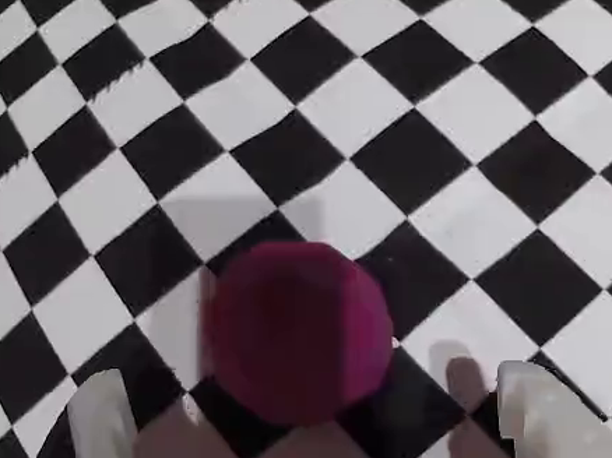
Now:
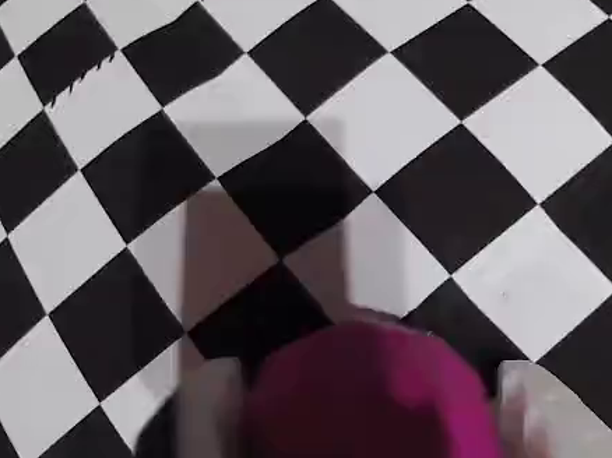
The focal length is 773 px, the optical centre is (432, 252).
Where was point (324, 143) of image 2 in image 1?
[310, 125]
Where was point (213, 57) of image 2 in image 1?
[223, 63]
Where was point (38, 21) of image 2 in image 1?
[77, 37]
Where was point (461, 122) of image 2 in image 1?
[414, 107]
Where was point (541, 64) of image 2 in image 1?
[477, 63]
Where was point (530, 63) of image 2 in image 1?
[468, 62]
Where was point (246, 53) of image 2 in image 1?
[249, 60]
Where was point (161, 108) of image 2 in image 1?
[183, 101]
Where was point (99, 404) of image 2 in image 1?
[134, 320]
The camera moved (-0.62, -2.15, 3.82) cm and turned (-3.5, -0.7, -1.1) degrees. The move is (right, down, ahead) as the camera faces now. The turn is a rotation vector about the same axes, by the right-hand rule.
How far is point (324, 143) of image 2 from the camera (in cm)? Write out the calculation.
Same point in image 1: (310, 125)
Lens distortion: small
With the camera's turn undone = (310, 125) rotated by (3.5, 0.7, 1.1) degrees = (321, 74)
Disparity in y = 74 - 143 = -69 px
Pixels from centre = 74 - 252 = -178 px
Depth = (focal length * move down - pixels from centre * move ahead) / disparity = (773 * (-2.15) - (-178) * 3.82) / (-69) = (-1661.95 - (-679.96)) / (-69) = -981.99 / (-69) = 14.2 cm
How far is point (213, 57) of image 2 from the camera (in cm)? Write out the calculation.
Same point in image 1: (223, 63)
Lens distortion: too large to triangulate
Depth ~ 14.3 cm
